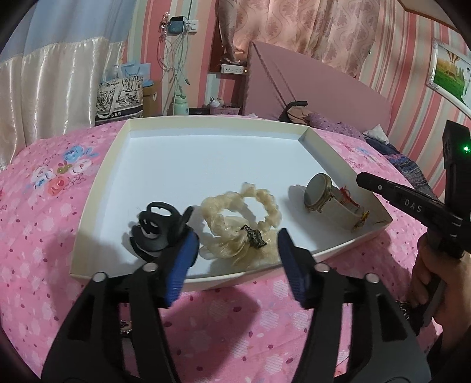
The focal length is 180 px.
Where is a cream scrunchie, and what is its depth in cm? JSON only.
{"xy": [231, 242], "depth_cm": 13.3}
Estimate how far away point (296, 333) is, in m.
0.099
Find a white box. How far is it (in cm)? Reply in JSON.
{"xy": [179, 161], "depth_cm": 22.6}
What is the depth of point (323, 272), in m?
0.070
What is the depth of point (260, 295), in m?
0.122
